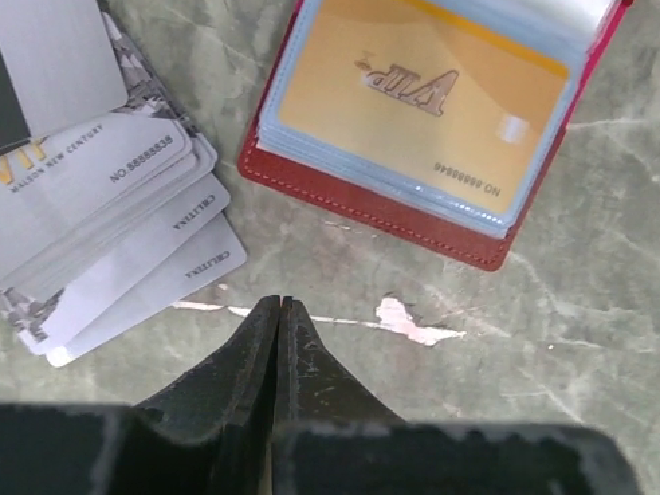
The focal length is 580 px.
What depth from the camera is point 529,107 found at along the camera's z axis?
0.196 metres

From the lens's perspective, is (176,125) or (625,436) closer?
(176,125)

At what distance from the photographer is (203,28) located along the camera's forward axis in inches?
7.65

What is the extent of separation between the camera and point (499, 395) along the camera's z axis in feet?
0.768

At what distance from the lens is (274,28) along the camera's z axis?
19.6 cm

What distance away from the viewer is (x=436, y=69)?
190 millimetres

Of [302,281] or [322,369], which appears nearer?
[322,369]

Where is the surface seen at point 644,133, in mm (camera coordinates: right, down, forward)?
(115, -42, 215)

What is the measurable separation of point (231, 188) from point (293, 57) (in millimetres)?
51

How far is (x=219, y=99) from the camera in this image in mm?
200

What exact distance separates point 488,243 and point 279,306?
0.109 metres

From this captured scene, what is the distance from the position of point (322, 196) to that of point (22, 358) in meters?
0.130

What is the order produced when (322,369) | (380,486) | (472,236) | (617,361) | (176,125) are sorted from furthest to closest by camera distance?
(617,361) → (472,236) → (176,125) → (322,369) → (380,486)

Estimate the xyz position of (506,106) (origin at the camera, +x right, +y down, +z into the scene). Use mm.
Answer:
(59, -47, 195)

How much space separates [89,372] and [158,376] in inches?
1.05

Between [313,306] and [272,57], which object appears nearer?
[272,57]

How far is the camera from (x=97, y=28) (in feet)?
0.598

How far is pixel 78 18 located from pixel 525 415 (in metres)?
0.220

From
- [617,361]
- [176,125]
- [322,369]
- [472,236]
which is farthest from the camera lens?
[617,361]

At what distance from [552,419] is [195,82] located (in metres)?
0.191

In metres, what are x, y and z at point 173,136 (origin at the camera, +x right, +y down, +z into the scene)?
(-0.052, -0.037, 0.190)

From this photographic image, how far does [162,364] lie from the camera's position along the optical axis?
22.0 cm

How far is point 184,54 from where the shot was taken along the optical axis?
19.5cm
